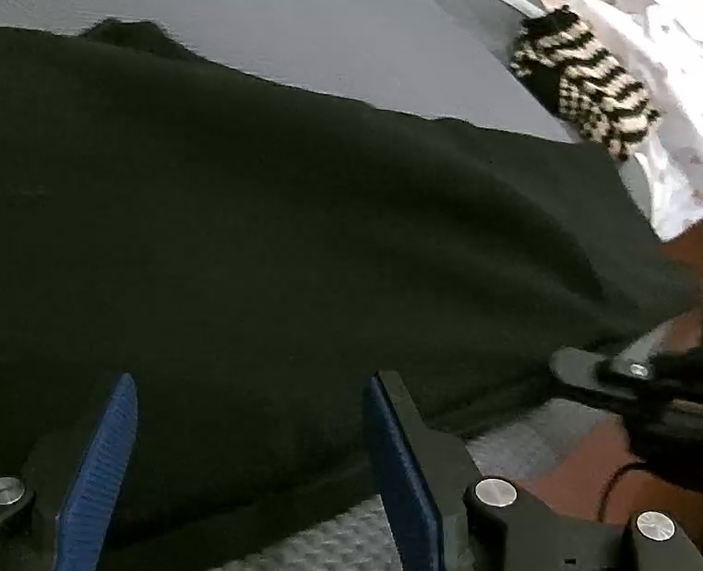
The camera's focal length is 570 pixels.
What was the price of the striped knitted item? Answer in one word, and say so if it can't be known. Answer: Unknown
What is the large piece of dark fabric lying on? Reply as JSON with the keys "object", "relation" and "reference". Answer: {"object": "large dark fabric", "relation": "on", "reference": "grey surface"}
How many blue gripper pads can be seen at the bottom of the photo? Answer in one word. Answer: Two
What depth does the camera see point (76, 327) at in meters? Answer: 0.152 m
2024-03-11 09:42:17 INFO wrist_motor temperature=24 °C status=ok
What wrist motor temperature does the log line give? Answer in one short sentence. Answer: The log line gives a wrist motor temperature of 24 °C.
